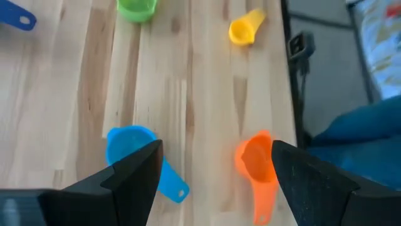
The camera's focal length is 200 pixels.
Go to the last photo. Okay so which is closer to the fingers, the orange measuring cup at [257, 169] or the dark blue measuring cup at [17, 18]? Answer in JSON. {"result": "orange measuring cup"}
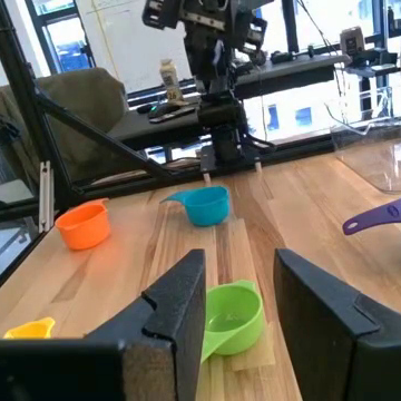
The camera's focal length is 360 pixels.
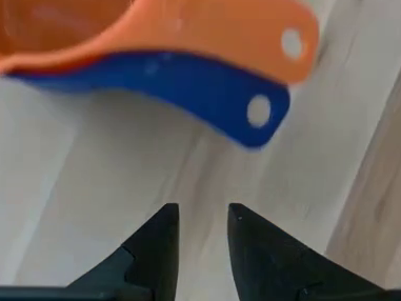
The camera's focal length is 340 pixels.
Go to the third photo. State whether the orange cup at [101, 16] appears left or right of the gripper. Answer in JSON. {"result": "left"}
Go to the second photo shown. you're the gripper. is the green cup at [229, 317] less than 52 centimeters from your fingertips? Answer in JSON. {"result": true}
